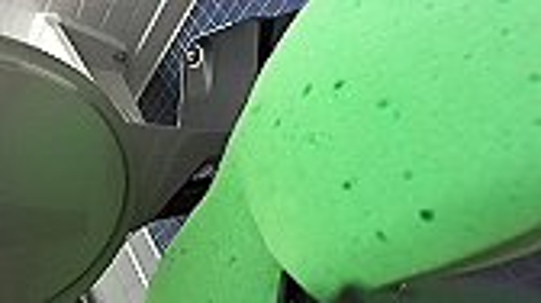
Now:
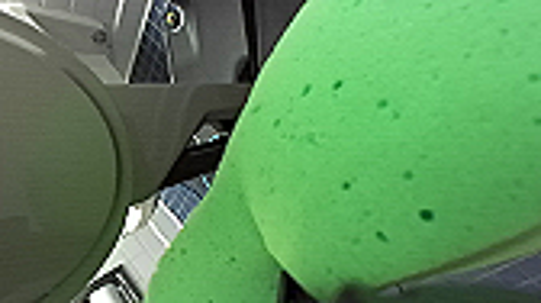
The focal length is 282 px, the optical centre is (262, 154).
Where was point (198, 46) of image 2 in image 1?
[211, 84]
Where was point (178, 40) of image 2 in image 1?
[194, 76]
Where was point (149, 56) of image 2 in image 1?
[162, 82]
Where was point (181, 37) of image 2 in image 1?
[197, 74]
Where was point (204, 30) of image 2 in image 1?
[219, 72]
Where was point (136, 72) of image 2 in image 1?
[147, 94]
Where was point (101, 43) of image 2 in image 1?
[121, 62]
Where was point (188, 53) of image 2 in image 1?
[201, 88]
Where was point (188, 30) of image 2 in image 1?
[204, 69]
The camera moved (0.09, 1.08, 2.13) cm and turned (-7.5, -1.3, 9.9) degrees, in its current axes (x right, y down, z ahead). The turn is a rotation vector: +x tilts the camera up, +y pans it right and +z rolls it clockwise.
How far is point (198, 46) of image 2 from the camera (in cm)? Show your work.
Same point in image 1: (211, 84)
Lens distortion: small
Without the rotation = (211, 84) rotated by (7.5, 1.3, -9.9) degrees = (201, 54)
Shift in y = 54 - 46 = 8 px, too small to triangulate
Depth: about 59.4 cm
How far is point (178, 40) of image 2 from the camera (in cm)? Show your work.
Same point in image 1: (194, 76)
Lens distortion: small
Without the rotation = (194, 76) rotated by (7.5, 1.3, -9.9) degrees = (182, 48)
Shift in y = 48 - 40 = 8 px, too small to triangulate
Depth: about 62.1 cm
